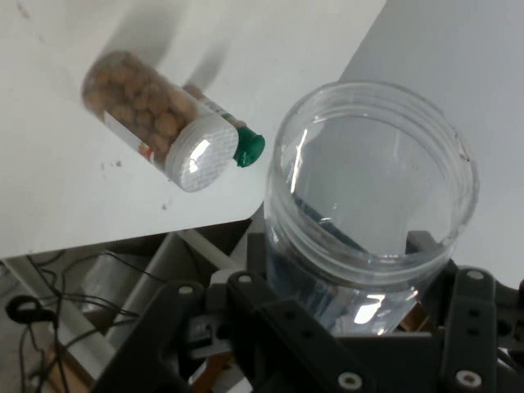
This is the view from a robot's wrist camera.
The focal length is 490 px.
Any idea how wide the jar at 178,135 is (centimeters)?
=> ~6.0 centimeters
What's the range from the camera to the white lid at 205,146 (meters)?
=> ~0.374 meters
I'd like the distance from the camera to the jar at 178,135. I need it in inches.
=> ~14.6 inches
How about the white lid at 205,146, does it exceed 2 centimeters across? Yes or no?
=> yes
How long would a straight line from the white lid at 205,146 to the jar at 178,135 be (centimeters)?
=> ~2.1 centimeters
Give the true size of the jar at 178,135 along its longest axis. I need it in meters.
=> ~0.134 meters
